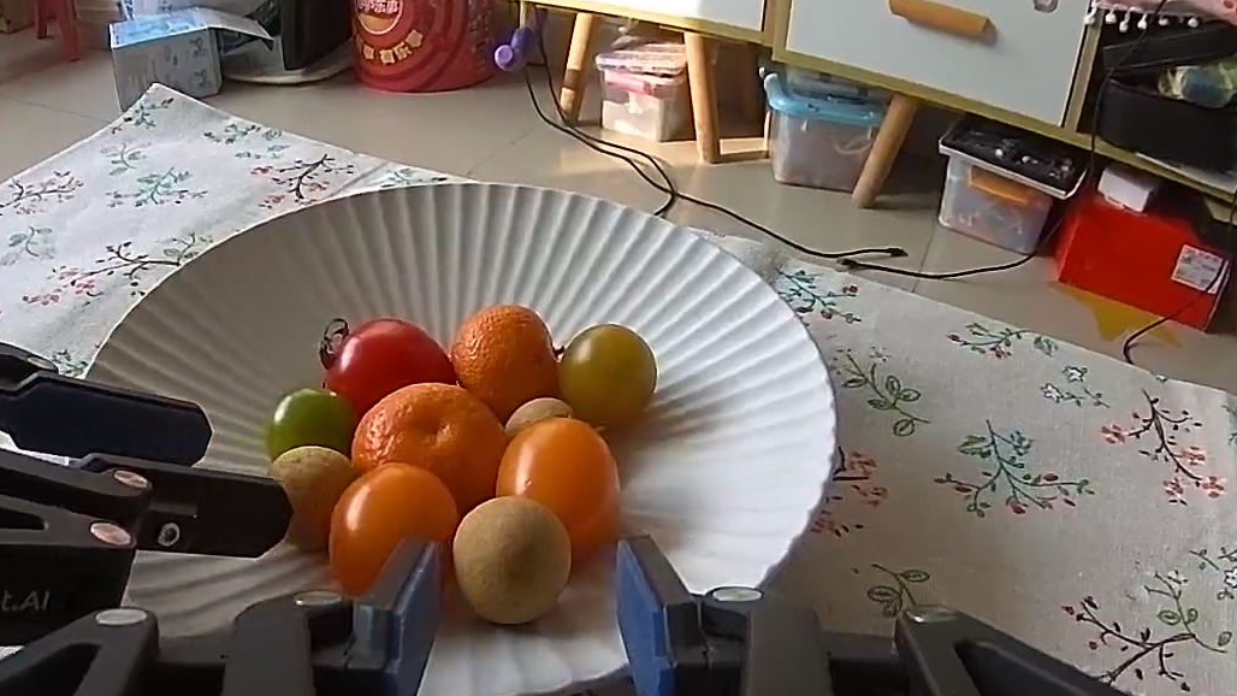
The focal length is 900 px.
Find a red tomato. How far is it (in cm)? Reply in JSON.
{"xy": [383, 354], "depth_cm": 26.0}
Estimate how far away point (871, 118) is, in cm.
107.6
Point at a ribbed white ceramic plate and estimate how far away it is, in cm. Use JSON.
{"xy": [729, 458], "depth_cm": 23.5}
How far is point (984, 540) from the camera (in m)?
0.245
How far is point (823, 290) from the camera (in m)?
0.348
